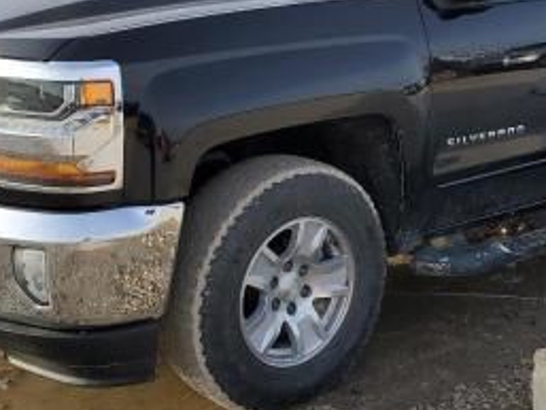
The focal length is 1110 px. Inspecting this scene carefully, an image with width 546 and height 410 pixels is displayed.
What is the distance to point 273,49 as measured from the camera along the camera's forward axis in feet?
11.4

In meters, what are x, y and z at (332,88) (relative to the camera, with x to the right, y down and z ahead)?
(0.19, -0.38, 3.59)

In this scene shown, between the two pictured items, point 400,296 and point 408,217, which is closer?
point 408,217

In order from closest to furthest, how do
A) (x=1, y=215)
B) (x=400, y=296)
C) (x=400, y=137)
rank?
(x=1, y=215) < (x=400, y=137) < (x=400, y=296)

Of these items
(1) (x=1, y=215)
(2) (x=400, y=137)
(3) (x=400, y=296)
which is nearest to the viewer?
(1) (x=1, y=215)

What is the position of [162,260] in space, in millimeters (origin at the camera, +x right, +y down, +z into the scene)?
(-317, 158, 3271)

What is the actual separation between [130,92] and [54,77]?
0.21 m

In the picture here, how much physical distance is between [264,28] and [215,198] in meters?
0.56

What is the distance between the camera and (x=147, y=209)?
3.23 m

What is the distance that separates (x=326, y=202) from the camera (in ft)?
11.8

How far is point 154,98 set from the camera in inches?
126

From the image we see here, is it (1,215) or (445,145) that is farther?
(445,145)

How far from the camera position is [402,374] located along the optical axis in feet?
13.5

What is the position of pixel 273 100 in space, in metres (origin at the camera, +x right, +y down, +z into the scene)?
(0.00, -0.32, 3.44)

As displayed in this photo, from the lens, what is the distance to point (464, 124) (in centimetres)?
401

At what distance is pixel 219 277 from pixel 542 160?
1614 mm

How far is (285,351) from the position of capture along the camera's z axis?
147 inches

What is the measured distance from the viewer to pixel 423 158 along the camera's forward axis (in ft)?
12.9

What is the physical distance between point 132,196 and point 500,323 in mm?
1997

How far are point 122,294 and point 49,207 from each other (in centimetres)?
32

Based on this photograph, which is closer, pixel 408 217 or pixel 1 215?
pixel 1 215

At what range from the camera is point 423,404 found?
3.89 meters

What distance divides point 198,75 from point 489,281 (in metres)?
2.30
